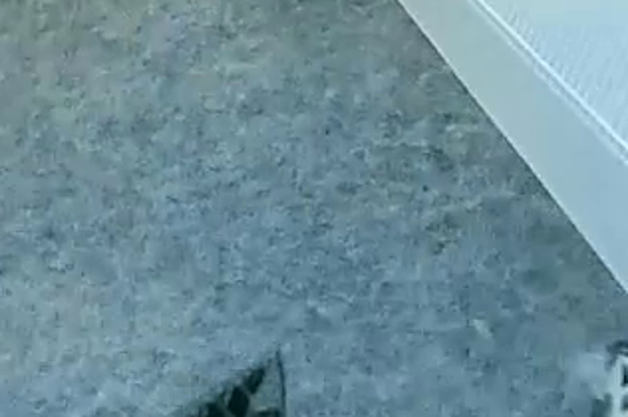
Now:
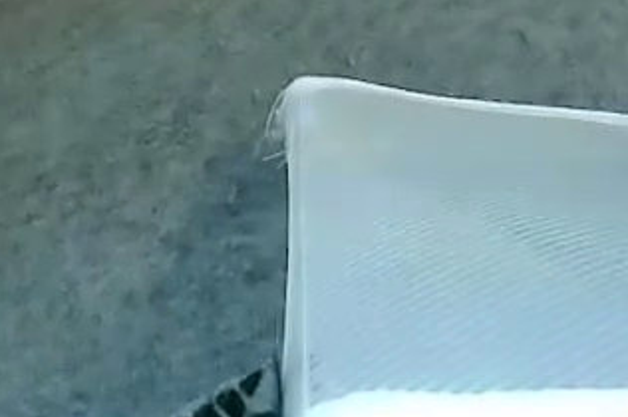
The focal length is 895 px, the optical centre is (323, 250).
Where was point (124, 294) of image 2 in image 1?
[107, 128]
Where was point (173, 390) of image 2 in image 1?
[162, 239]
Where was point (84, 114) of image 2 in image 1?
out of view
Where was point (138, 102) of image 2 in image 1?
out of view
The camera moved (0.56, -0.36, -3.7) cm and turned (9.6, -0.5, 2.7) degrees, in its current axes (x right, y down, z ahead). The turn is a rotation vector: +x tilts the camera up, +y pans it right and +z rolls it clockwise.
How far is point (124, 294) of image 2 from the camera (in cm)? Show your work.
In image 1: (107, 128)
Lens distortion: small
Without the rotation = (107, 128) rotated by (-9.6, 0.5, -2.7) degrees = (115, 289)
Parallax in x = 115 - 124 = -9 px, too small to triangulate
Depth ≈ 31.9 cm
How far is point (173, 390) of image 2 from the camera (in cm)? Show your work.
In image 1: (162, 239)
Lens distortion: small
Without the rotation = (162, 239) rotated by (-9.6, 0.5, -2.7) degrees = (171, 397)
Parallax in y = 397 - 390 = 7 px, too small to triangulate
Depth ≈ 29.1 cm
